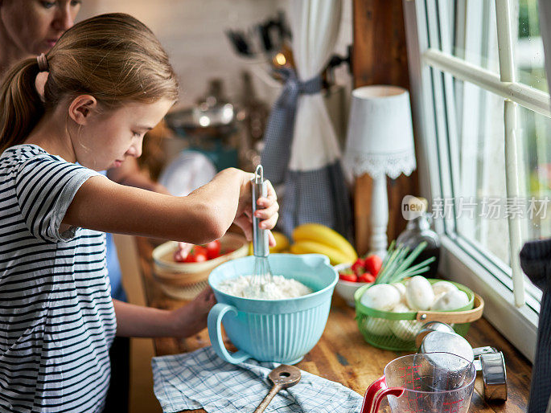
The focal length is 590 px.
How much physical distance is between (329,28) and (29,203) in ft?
3.17

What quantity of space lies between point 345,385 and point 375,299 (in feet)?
0.56

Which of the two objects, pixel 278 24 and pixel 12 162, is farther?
pixel 278 24

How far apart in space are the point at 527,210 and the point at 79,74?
0.80 metres

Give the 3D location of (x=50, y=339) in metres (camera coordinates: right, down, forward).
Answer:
(-0.35, 0.20, 0.90)

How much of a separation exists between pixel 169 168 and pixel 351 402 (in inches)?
50.4

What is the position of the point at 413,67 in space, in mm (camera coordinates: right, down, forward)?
(320, -323, 1394)

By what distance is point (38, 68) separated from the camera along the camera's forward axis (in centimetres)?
95

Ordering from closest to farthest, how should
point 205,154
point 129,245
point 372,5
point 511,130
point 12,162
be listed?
point 12,162
point 511,130
point 372,5
point 205,154
point 129,245

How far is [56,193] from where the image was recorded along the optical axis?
76 centimetres

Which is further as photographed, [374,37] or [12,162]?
[374,37]

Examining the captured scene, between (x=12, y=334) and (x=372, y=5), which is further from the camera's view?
(x=372, y=5)

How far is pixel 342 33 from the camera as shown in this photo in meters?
1.87

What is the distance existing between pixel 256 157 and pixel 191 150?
300 millimetres

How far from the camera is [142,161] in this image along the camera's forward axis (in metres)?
2.54

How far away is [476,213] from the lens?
137cm

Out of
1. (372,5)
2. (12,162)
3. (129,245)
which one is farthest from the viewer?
(129,245)

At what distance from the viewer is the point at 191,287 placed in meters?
1.39

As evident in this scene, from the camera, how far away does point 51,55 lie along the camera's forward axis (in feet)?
3.03

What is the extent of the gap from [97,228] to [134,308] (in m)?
0.42

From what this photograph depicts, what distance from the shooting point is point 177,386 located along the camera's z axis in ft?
3.29

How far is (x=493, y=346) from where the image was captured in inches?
42.6

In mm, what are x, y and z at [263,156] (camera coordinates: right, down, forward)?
(-34, -141, 1670)
